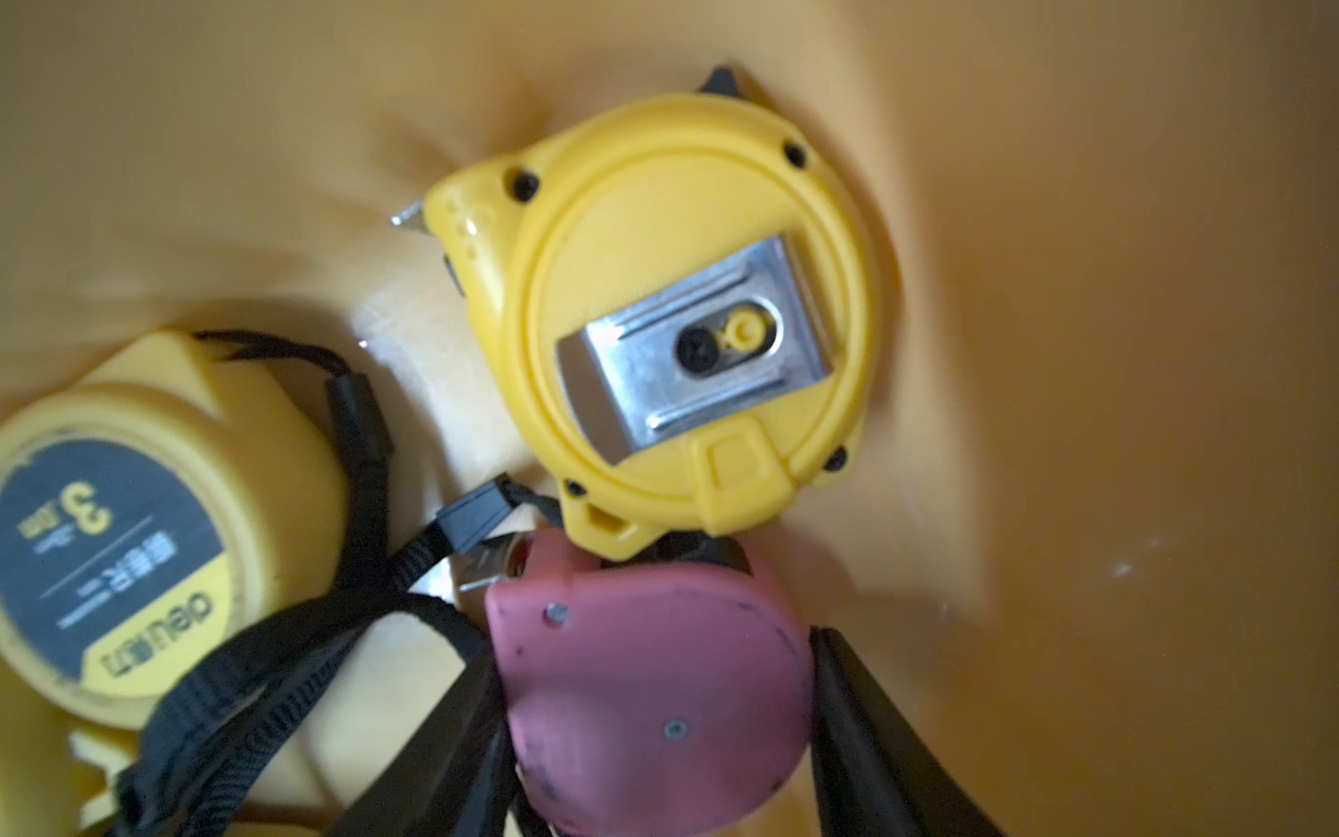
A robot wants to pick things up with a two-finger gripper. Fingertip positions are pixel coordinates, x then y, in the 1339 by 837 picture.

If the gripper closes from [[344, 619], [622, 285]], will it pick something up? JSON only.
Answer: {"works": false, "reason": "finger_hits_object"}

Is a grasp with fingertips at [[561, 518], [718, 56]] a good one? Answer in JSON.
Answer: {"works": true}

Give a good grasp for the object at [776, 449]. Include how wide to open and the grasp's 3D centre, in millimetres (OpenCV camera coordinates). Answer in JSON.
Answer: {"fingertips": [[525, 497], [847, 129]], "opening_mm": 86, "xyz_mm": [3, -14, 86]}

